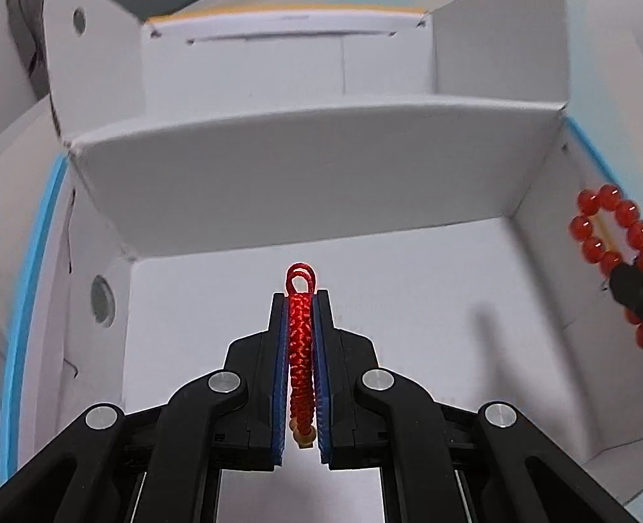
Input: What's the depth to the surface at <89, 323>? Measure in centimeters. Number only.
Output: 20.0
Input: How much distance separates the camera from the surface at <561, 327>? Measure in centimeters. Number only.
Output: 26.5
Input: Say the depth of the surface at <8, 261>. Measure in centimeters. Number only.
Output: 27.2
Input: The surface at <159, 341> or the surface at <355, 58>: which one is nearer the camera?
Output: surface at <159, 341>
